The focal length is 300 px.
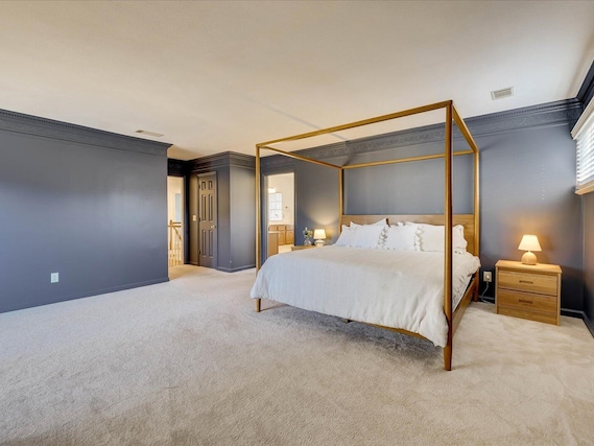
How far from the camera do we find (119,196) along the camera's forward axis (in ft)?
15.2

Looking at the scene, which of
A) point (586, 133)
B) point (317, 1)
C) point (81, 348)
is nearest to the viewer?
point (317, 1)

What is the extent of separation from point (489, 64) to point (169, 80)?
284cm

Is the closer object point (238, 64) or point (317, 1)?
point (317, 1)

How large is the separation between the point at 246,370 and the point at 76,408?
1.07 metres

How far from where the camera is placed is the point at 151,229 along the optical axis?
5.07 meters

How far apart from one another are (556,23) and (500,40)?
1.00 ft

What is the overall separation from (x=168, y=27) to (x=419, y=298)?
2.72 meters

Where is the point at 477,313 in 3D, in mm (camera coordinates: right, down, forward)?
(2085, 1051, 3499)

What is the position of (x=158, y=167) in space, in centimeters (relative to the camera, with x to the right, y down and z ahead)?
(-247, -98, 515)

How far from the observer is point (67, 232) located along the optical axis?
160 inches

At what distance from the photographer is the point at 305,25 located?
200 centimetres

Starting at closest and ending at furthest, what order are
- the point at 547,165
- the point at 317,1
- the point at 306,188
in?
the point at 317,1 → the point at 547,165 → the point at 306,188

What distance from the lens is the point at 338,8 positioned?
1849 mm

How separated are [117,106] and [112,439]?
10.9ft

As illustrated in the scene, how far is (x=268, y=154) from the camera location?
6336mm

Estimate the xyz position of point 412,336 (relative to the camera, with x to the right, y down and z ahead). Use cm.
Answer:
(104, 102, 269)

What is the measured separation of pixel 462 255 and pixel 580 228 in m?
1.27

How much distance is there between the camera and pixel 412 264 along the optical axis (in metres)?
2.98

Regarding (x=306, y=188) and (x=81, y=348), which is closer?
(x=81, y=348)

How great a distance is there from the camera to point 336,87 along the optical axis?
296 centimetres

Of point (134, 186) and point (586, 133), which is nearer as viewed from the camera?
point (586, 133)

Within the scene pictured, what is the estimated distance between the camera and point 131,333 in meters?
2.88
